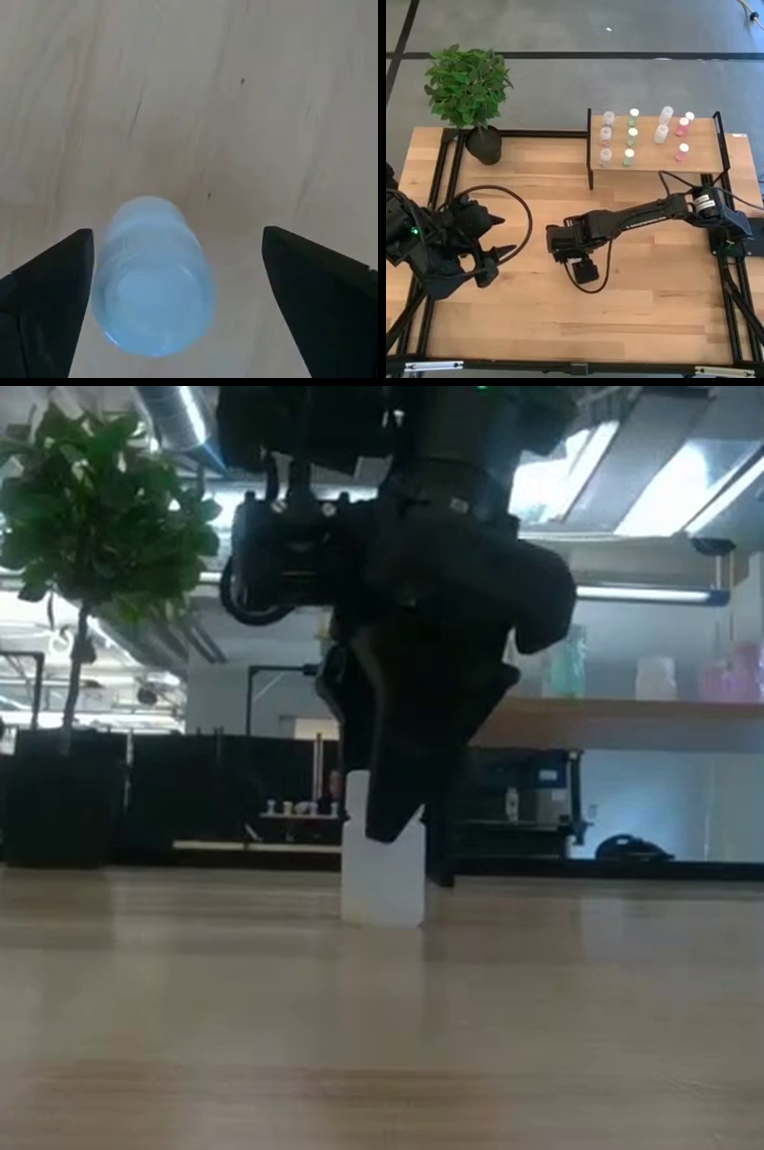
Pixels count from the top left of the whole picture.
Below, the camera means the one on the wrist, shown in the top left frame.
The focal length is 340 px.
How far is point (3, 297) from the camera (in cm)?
6.3
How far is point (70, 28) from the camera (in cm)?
13.1
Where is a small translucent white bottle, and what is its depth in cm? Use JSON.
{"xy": [155, 279], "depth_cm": 8.7}
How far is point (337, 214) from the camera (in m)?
0.141
